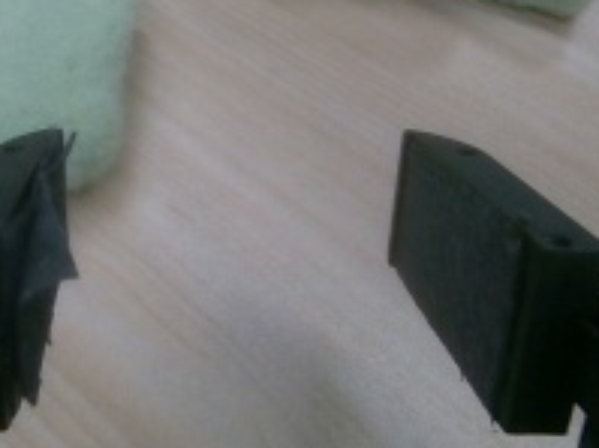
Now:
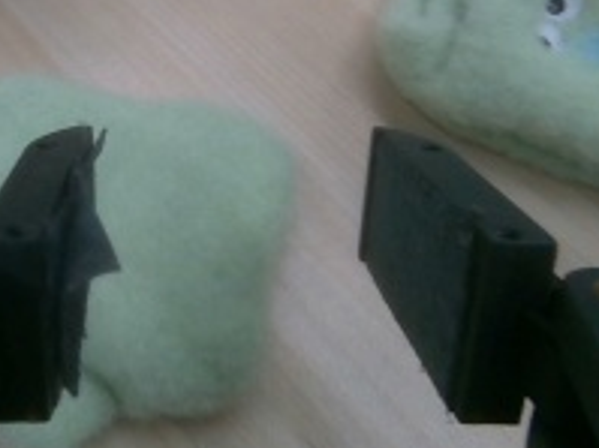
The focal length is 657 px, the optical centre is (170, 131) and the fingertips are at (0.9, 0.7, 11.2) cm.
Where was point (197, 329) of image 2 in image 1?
[54, 108]
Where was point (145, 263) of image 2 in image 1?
[6, 64]
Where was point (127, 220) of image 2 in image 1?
out of view
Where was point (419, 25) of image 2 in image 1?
out of view
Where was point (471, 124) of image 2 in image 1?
out of view
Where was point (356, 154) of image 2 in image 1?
out of view
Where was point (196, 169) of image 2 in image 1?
out of view
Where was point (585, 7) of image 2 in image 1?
out of view
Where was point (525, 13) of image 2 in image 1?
out of view
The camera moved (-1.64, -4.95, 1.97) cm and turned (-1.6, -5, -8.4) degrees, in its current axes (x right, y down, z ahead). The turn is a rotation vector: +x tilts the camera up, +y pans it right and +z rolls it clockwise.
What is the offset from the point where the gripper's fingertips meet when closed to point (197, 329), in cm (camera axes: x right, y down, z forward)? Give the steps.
Match in image 1: (54, 108)
Lens distortion: small
With the camera's turn undone = (54, 108) rotated by (1.6, 5, 8.4) degrees = (118, 78)
Disparity in y = 78 - 329 = -251 px
Pixels from centre = 78 - 131 = -53 px
Depth = (focal length · move down - pixels from centre · move ahead) / disparity = (657 · (-4.95) - (-53) · 1.97) / (-251) = (-3252.15 - (-104.41)) / (-251) = -3147.74 / (-251) = 12.5 cm
Right of the camera = (x - centre x) · depth / focal length = (197 - 170) · 12.5 / 657 = 0.5 cm
Down from the camera = (y - centre y) · depth / focal length = (329 - 131) · 12.5 / 657 = 3.8 cm
Offset = (right, down, depth) - fingertips = (0.5, 3.8, 12.5) - (0.9, 0.7, 11.2) = (-0.4, 3.1, 1.3) cm
Would closing now pinch that exact spot? no
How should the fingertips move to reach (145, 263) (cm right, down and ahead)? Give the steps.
Match in image 1: (6, 64)
Lens distortion: small
With the camera's turn undone = (6, 64) rotated by (1.6, 5, 8.4) degrees = (78, 28)
Disparity in y = 28 - 263 = -235 px
Pixels from centre = 28 - 131 = -103 px
Depth = (focal length · move down - pixels from centre · move ahead) / disparity = (657 · (-4.95) - (-103) · 1.97) / (-235) = (-3252.15 - (-202.91)) / (-235) = -3049.24 / (-235) = 13.0 cm
Right of the camera = (x - centre x) · depth / focal length = (145 - 170) · 13.0 / 657 = -0.5 cm
Down from the camera = (y - centre y) · depth / focal length = (263 - 131) · 13.0 / 657 = 2.6 cm
Offset = (right, down, depth) - fingertips = (-0.5, 2.6, 13.0) - (0.9, 0.7, 11.2) = (-1.4, 1.9, 1.8) cm
Would closing now pinch that exact spot? no
